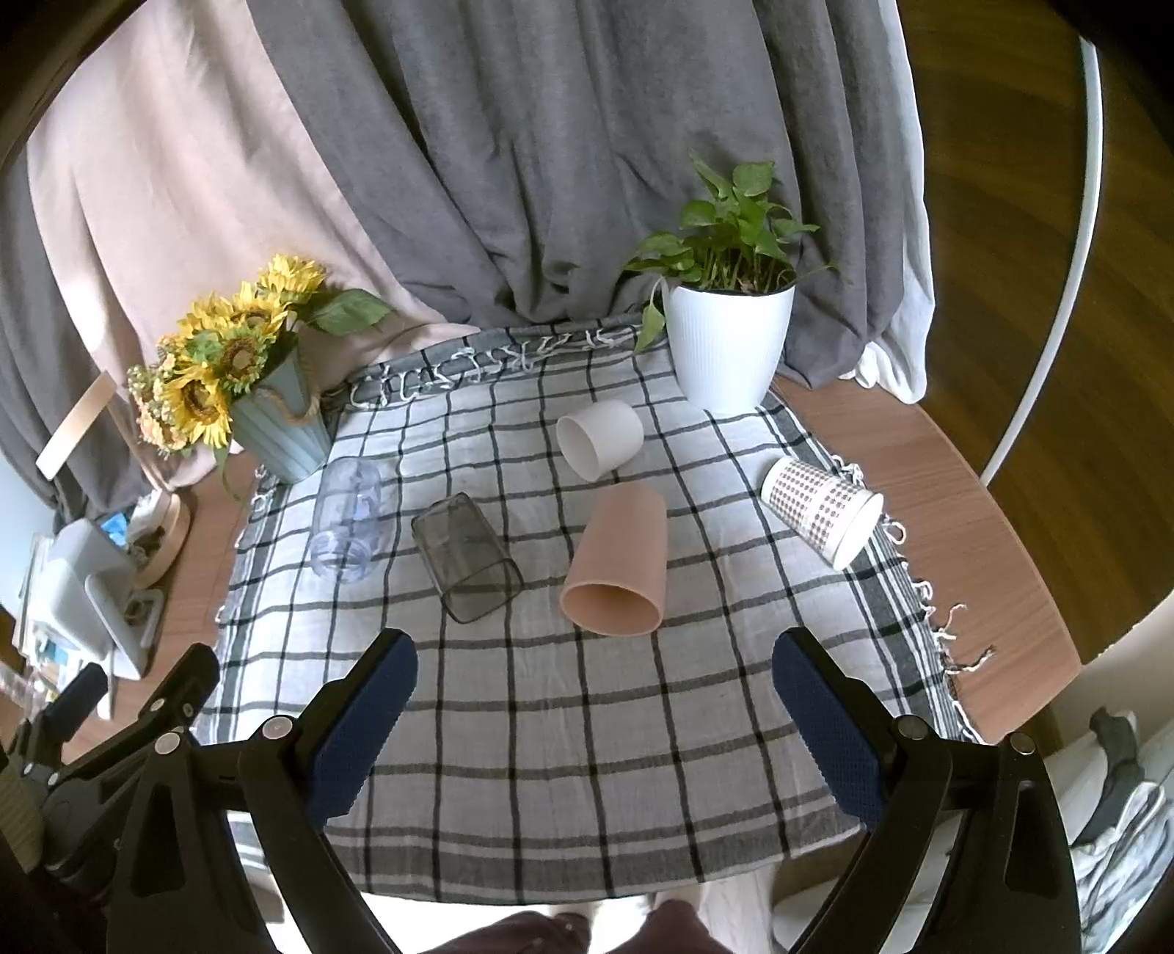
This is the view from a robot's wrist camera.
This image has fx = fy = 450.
If the tan cup at (593, 604) is towed to the right on screen, is it being pulled toward the patterned paper cup at (825, 508)? Yes.
If the tan cup at (593, 604) were packed so it is in the same image column as the patterned paper cup at (825, 508), would that mean pushing it left? No.
Would the sunflower pot at (279, 425) be cut away before the middle if you cropped the photo bit by bit from its left side? Yes.
